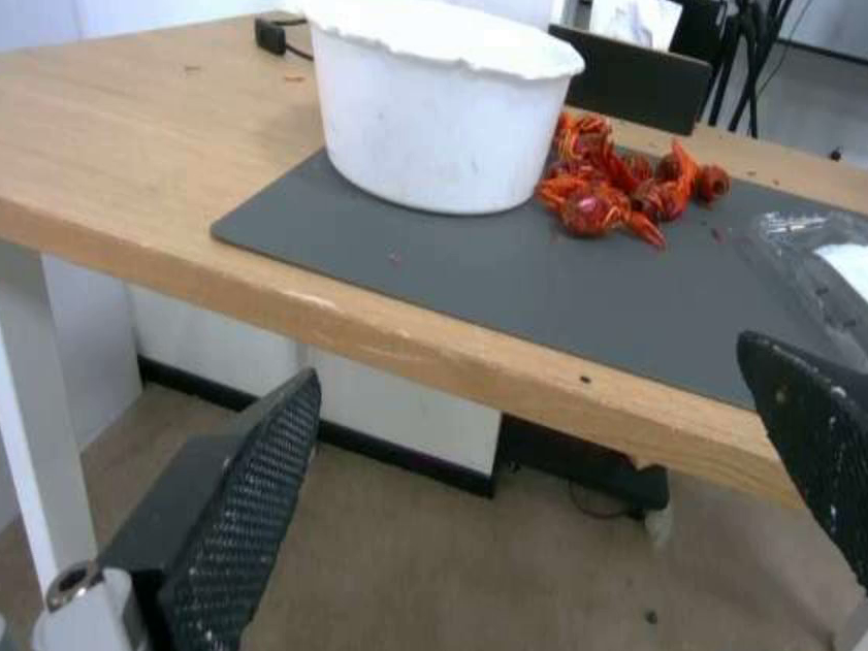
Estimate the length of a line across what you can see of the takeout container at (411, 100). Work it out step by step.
Physical span ≈ 17.6 cm
Endpoints: (316, 76), (551, 135)
Span in the image = sqrt((551 - 316)^2 + (135 - 76)^2) = 242 px
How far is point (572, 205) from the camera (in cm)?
37.9
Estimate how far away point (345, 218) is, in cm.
34.2
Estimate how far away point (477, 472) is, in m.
1.224
